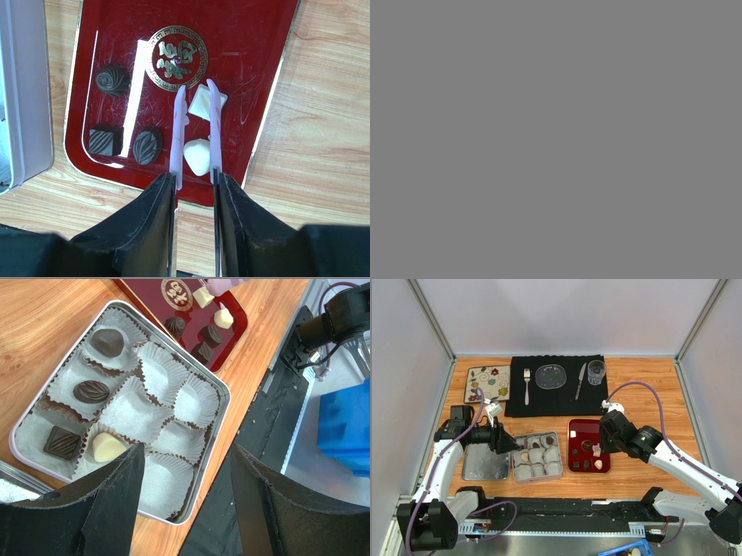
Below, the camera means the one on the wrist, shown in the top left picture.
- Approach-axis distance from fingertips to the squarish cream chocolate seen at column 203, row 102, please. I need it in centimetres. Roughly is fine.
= 11
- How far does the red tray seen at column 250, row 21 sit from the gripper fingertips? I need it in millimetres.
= 161
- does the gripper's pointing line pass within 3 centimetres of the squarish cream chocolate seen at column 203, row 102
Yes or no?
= no
